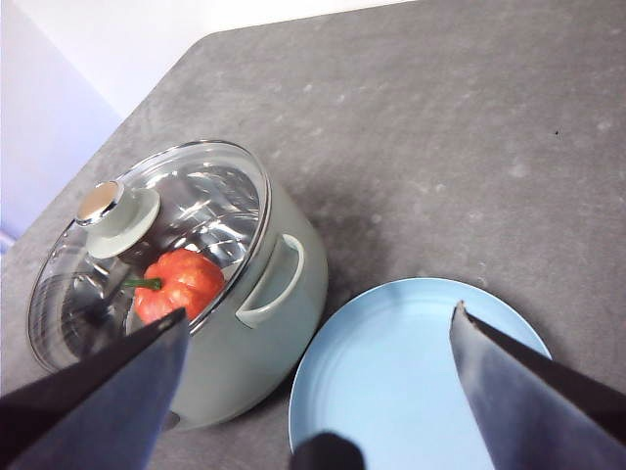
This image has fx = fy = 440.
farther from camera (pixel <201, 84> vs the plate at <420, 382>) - pixel <201, 84>
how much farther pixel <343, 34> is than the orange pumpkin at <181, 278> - 34.6 centimeters
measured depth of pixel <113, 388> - 8.9 centimeters
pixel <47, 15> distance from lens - 114.2 centimeters
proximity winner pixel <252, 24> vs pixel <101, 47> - pixel <252, 24>
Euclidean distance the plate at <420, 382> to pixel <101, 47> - 120.1 centimeters
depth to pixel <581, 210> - 37.7 centimeters
